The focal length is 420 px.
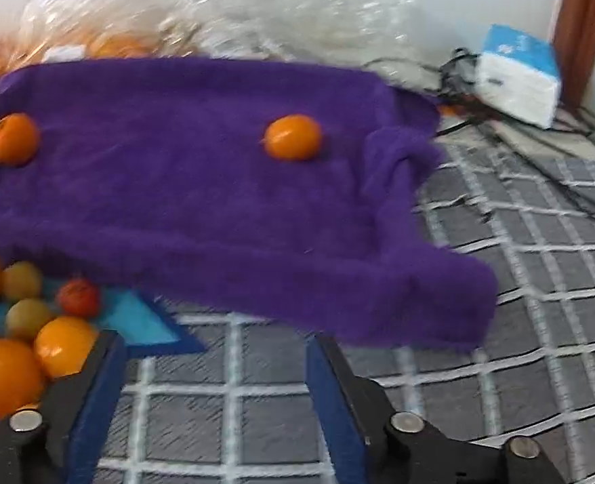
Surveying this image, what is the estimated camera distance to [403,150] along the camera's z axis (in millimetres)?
246

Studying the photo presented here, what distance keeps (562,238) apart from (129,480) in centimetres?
31.0

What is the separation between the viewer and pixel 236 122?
0.32 metres

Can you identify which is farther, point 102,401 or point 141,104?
point 141,104

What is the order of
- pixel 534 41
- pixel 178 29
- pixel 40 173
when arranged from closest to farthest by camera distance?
pixel 40 173, pixel 178 29, pixel 534 41

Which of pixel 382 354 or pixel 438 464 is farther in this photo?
pixel 382 354

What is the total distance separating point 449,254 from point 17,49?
1.515 feet

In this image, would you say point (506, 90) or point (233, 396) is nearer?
point (233, 396)

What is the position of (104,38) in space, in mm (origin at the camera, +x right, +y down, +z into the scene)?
(-185, -206, 350)

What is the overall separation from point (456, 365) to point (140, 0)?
428 mm

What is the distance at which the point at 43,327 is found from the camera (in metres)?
0.17

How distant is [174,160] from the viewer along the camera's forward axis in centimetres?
28.0

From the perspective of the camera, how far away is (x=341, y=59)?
38.2 centimetres

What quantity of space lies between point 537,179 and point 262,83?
0.24m

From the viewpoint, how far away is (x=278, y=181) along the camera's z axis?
27.1 centimetres

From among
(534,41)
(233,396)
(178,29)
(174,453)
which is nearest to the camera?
(174,453)

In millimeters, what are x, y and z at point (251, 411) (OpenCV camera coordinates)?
(-18, 77, 179)

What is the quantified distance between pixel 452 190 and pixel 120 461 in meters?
0.26

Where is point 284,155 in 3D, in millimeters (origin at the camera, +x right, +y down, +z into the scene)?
(-8, -57, 277)

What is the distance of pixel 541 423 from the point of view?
0.17 metres

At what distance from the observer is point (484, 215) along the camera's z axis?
262mm

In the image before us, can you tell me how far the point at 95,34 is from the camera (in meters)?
0.35

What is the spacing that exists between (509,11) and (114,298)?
22.29 inches
